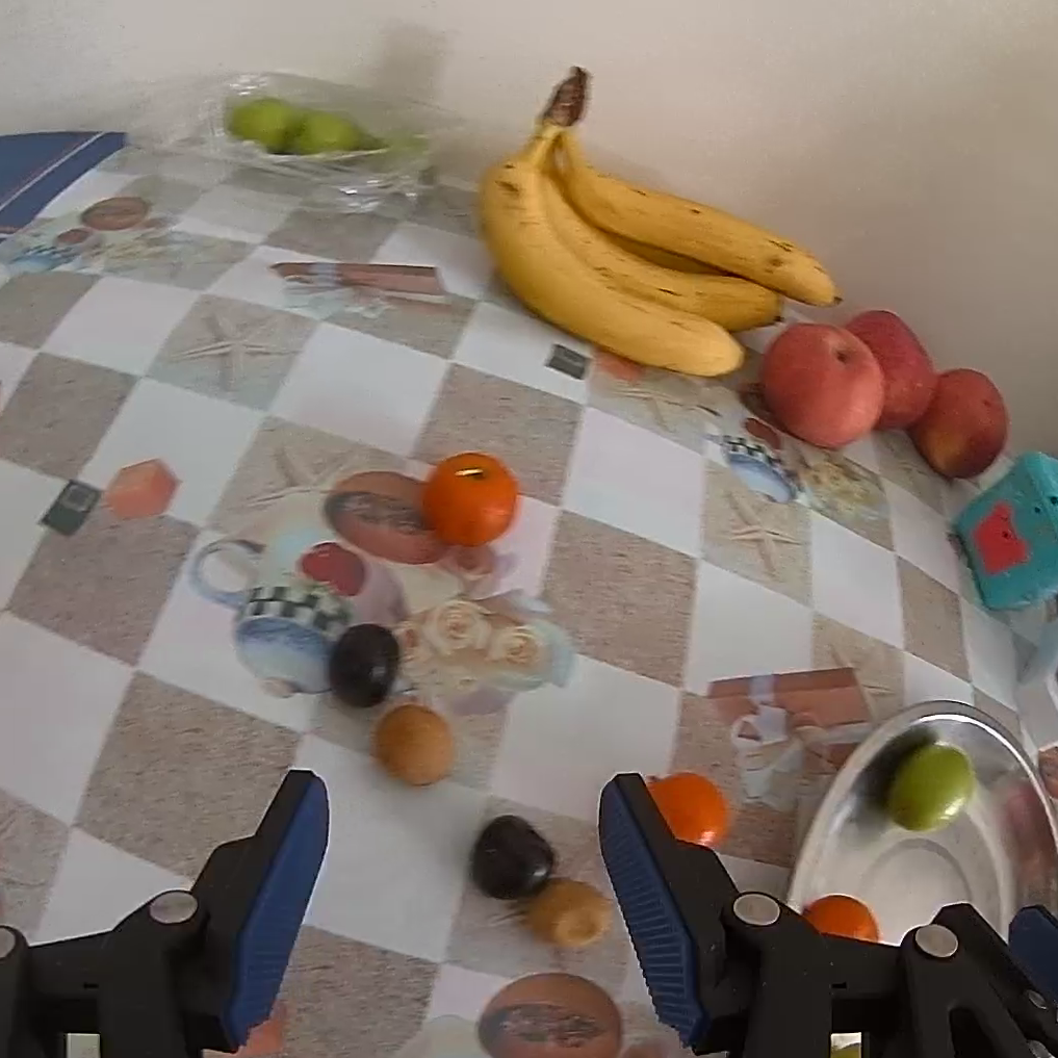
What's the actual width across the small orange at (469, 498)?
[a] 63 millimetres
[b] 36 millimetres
b
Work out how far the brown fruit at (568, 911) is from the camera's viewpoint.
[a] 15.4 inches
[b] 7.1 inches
b
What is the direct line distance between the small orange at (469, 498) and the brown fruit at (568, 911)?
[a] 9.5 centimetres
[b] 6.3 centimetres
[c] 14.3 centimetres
c
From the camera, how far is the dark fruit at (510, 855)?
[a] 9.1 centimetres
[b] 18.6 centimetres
b
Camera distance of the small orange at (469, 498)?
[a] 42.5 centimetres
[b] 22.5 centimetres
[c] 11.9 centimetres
b
